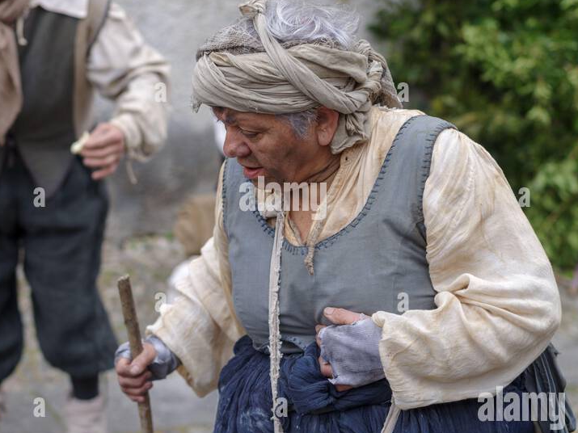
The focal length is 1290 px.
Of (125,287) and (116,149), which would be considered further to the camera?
(116,149)

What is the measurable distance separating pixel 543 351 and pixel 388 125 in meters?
0.57

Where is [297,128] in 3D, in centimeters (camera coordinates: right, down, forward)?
(2, -17, 257)

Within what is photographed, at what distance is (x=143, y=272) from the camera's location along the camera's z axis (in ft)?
23.1

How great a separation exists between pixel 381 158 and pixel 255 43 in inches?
13.8

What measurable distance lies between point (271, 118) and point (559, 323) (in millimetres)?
694

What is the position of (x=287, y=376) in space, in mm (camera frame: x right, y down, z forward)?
(-3, 333, 2673)

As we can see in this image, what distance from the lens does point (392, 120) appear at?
266 centimetres

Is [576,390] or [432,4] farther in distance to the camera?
[432,4]

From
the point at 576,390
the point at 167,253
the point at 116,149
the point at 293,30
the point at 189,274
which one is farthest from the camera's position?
the point at 167,253

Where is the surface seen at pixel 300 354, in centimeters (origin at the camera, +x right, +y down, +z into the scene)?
(2, 29, 270)

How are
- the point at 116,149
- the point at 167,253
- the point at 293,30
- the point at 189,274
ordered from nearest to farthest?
the point at 293,30 < the point at 189,274 < the point at 116,149 < the point at 167,253

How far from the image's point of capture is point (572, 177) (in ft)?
22.2

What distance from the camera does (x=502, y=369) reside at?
2570mm

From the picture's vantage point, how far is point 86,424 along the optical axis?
15.4 ft

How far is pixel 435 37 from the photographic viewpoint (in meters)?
7.69

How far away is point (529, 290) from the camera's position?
8.20ft

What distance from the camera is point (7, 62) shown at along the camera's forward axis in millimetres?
4254

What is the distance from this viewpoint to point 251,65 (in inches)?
97.7

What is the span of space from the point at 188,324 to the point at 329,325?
0.45 metres

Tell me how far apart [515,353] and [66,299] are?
233 cm

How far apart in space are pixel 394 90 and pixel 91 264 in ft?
6.92

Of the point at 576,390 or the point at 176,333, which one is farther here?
the point at 576,390
